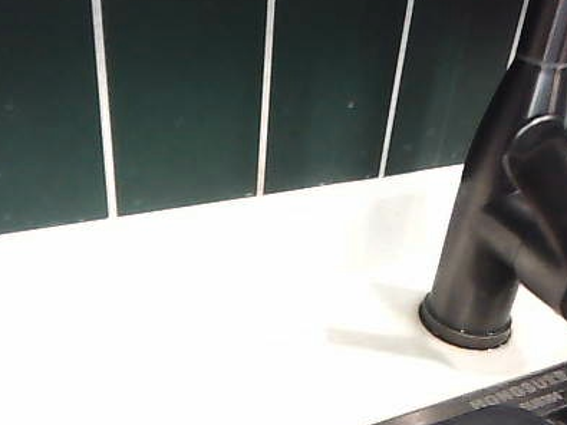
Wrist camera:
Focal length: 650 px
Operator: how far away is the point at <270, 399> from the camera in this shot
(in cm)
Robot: Roughly 28.9 cm.
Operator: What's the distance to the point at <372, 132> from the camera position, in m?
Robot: Roughly 0.357 m.
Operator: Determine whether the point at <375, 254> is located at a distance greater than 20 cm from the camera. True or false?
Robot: True.
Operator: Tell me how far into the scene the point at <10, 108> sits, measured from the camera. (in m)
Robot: Roughly 0.266 m.
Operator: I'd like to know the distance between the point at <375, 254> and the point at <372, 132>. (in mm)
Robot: Roughly 73 mm.
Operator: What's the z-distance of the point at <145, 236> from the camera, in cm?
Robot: Roughly 31.0 cm.
